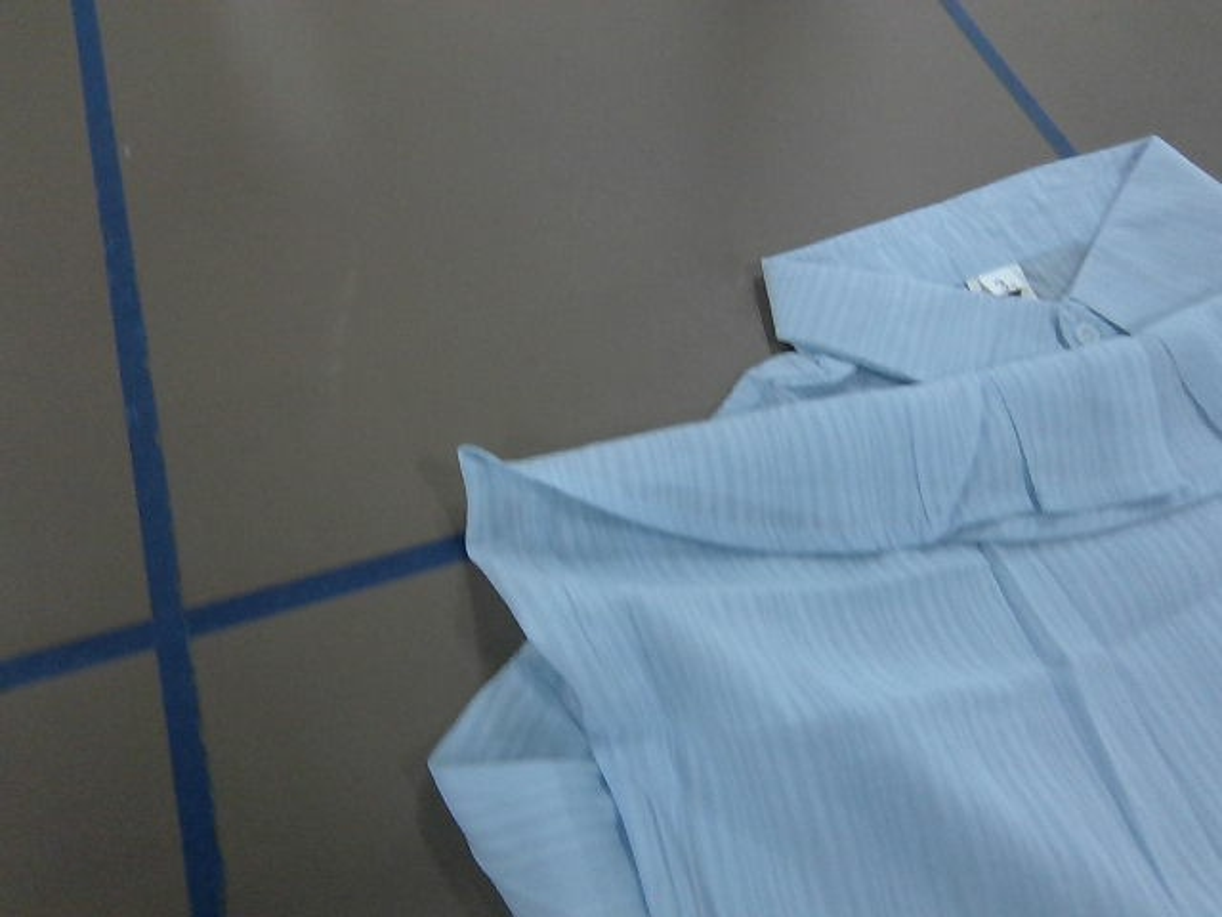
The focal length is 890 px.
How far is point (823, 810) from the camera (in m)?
0.255
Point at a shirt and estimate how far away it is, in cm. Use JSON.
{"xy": [871, 654], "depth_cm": 27.9}
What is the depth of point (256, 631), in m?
0.274
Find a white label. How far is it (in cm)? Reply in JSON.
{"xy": [1003, 281], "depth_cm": 36.3}
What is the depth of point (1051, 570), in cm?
30.5
